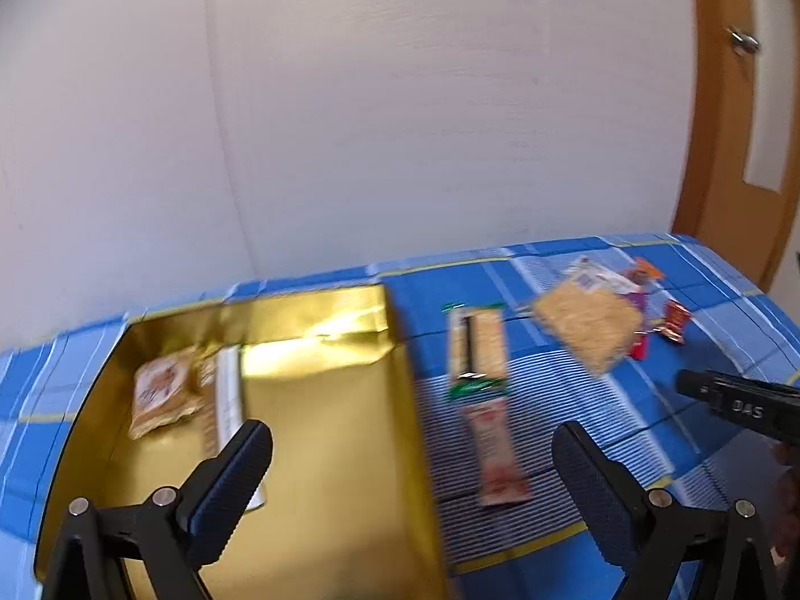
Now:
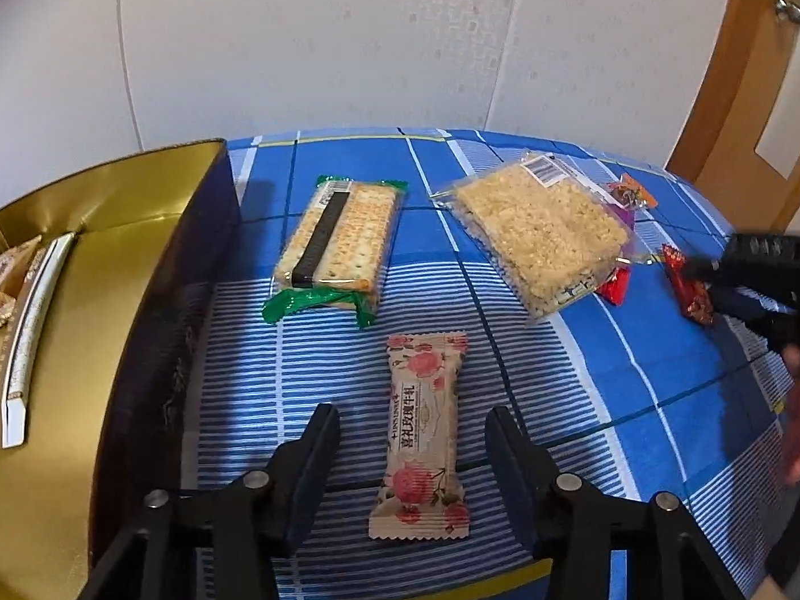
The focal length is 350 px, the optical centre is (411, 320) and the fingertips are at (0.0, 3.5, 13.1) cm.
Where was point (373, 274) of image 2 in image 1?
[506, 368]
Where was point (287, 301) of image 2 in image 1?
[458, 390]
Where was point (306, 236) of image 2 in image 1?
[459, 350]
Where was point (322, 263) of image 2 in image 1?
[475, 366]
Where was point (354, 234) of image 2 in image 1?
[487, 345]
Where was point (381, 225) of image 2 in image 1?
[500, 336]
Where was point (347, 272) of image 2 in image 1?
[492, 369]
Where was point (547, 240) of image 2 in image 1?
[595, 331]
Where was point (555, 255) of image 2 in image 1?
[601, 339]
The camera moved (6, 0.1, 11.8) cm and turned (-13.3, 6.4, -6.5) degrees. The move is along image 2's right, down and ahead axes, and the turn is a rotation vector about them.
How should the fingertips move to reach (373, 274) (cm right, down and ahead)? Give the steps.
Same point in image 1: (506, 368)
Lens distortion: too large to triangulate
Depth by eye ≈ 15.2 cm
Right of the camera = (x - centre x) · depth / focal length = (373 - 411) · 15.2 / 350 = -1.7 cm
Down from the camera = (y - centre y) · depth / focal length = (274 - 320) · 15.2 / 350 = -2.0 cm
Offset = (right, down, depth) - fingertips = (-1.7, -2.0, 15.2) - (0.0, 3.5, 13.1) = (-1.7, -5.5, 2.1) cm
Between the fingers? no
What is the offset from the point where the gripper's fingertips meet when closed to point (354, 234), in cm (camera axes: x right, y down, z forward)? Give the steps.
Same point in image 1: (487, 345)
Lens distortion: small
Corrected for the turn = (487, 345) rotated by (13.3, -6.4, 6.5) degrees = (449, 270)
Shift in x = 449 - 354 = 95 px
Pixels from centre = 449 - 411 = 38 px
Depth = (focal length · move right - pixels from centre · move ahead) / shift = (350 · 6 - 38 · 11.8) / 95 = (2100 - 448.4) / 95 = 1651.6 / 95 = 17.4 cm
Right of the camera = (x - centre x) · depth / focal length = (354 - 411) · 17.4 / 350 = -2.8 cm
Down from the camera = (y - centre y) · depth / focal length = (234 - 320) · 17.4 / 350 = -4.3 cm
Offset = (right, down, depth) - fingertips = (-2.8, -4.3, 17.4) - (0.0, 3.5, 13.1) = (-2.8, -7.8, 4.3) cm
Between the fingers? no
